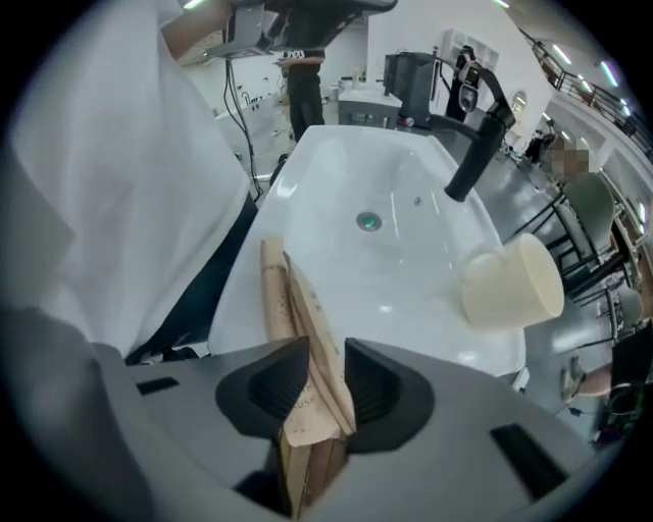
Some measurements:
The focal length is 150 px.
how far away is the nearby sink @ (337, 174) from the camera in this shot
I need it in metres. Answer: about 0.289 m
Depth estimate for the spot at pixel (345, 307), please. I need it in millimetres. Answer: about 164 mm
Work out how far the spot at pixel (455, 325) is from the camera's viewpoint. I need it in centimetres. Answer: about 14.0 cm
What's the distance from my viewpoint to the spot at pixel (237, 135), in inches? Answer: about 49.6 in
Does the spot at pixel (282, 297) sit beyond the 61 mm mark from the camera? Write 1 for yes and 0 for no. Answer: 1
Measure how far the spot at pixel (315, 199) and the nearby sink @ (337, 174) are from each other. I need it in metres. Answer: about 0.090 m
